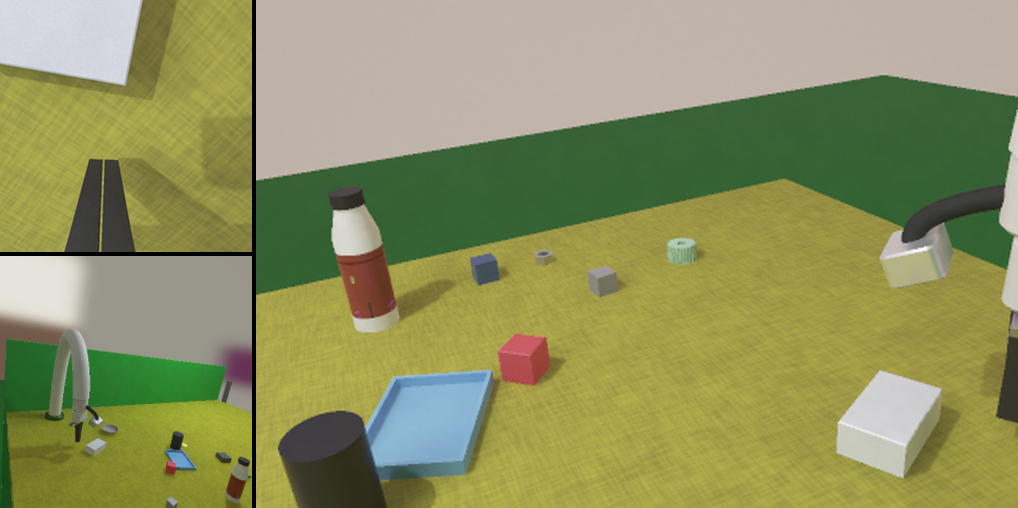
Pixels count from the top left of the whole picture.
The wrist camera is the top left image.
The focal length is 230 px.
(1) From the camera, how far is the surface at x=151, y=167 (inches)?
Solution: 5.2 in
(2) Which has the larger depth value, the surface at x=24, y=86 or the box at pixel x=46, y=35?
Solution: the surface at x=24, y=86
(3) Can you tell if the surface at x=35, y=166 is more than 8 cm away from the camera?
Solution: yes
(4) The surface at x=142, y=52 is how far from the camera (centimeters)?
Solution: 10.8 cm
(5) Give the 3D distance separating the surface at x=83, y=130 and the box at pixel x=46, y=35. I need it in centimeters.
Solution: 5.5 cm
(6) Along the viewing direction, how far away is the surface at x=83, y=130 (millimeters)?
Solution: 121 mm
